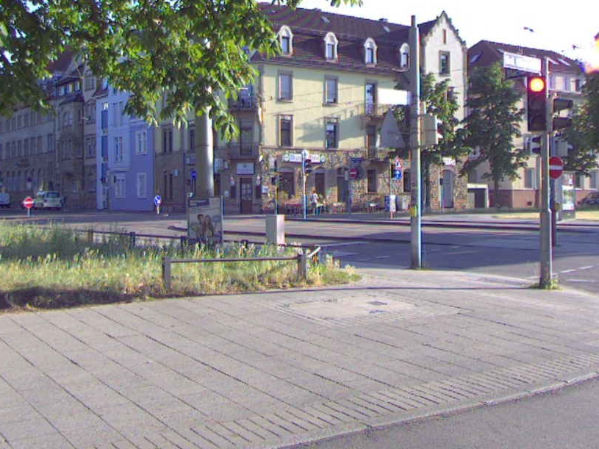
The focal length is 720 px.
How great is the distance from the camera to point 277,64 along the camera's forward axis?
56043 mm

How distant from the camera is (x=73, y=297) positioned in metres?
7.99

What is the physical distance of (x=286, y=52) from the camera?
56.4 m

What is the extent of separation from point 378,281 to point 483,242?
998cm

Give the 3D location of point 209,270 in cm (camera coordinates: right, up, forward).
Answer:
(-124, -59, 978)

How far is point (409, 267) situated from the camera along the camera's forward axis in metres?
12.9

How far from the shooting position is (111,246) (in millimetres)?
13626

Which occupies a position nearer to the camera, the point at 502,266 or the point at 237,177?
the point at 502,266

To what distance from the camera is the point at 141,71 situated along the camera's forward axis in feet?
40.1

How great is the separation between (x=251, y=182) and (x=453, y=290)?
46.4 metres

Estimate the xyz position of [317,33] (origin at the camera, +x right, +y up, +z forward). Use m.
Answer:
(1.42, 15.19, 59.24)

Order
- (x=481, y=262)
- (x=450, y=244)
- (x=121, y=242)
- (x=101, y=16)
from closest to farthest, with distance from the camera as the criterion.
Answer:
1. (x=101, y=16)
2. (x=121, y=242)
3. (x=481, y=262)
4. (x=450, y=244)

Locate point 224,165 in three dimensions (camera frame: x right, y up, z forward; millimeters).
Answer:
(-5914, 4427, 55900)

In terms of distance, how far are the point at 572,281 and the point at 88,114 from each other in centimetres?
7098

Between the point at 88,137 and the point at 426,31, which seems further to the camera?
the point at 88,137

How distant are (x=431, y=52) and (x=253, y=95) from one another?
1955 cm

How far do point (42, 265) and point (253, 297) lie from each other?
11.6 ft

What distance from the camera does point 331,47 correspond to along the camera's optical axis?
59381 millimetres

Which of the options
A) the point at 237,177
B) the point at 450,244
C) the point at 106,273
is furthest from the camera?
the point at 237,177

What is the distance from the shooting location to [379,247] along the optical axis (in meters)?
18.5

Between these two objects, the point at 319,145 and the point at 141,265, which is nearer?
the point at 141,265

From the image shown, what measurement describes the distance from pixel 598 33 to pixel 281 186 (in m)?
28.8

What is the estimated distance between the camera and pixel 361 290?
30.2ft
